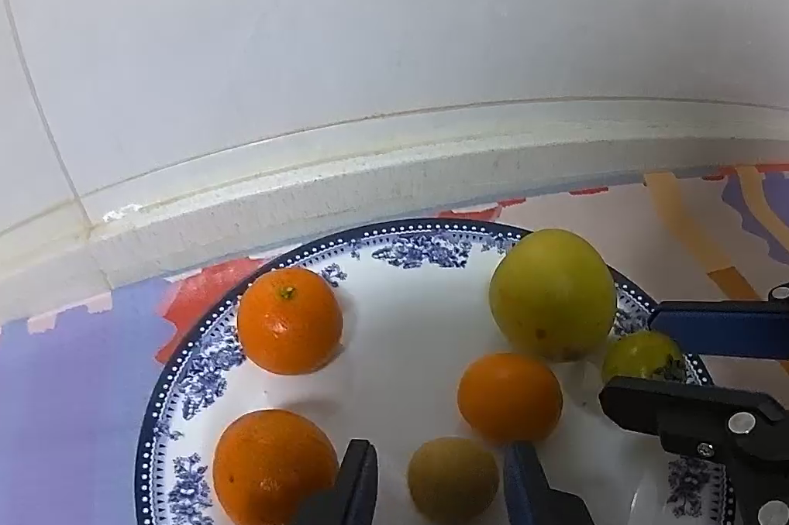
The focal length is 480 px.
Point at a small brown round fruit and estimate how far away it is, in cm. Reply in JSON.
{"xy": [452, 472], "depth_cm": 13.7}
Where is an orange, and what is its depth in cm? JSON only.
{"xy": [288, 322], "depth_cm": 16.3}
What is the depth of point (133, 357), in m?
0.188
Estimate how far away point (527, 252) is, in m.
0.165
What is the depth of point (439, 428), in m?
0.168
